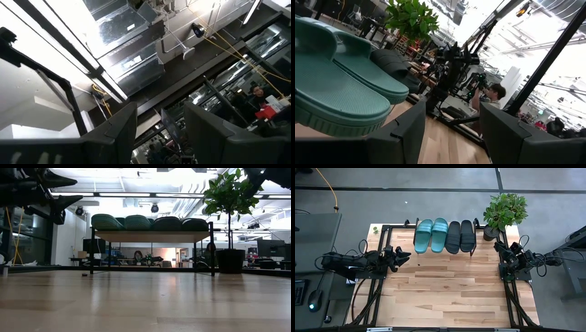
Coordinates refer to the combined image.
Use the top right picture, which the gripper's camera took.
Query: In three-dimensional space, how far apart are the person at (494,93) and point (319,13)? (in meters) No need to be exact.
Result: Close to 4.51m.
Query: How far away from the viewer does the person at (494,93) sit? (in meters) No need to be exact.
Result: About 2.31m.
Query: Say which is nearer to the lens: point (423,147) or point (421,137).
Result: Point (421,137), by the look of it.
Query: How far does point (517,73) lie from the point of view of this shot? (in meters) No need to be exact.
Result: Point (517,73) sits about 4.53m away.
